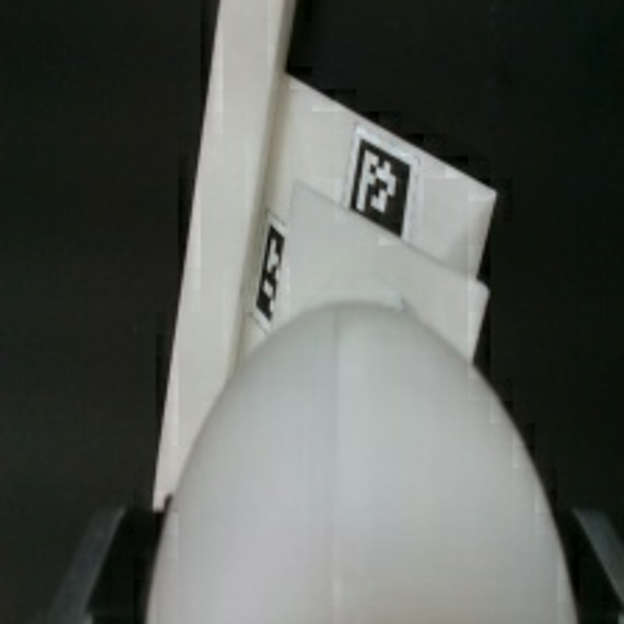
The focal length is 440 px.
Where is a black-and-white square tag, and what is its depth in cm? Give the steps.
Pixel: (380, 182)
Opposite edges: (348, 177), (411, 187)
Span in pixels = √((411 - 348)² + (187 - 177)²) = 64 px
Real span ≈ 2.4 cm
Depth = focal length · real span / span in pixels = 440 · 2.4 / 64 = 16.5 cm
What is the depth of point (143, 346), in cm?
19.6
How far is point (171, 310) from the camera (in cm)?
19.3
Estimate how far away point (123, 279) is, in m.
0.19
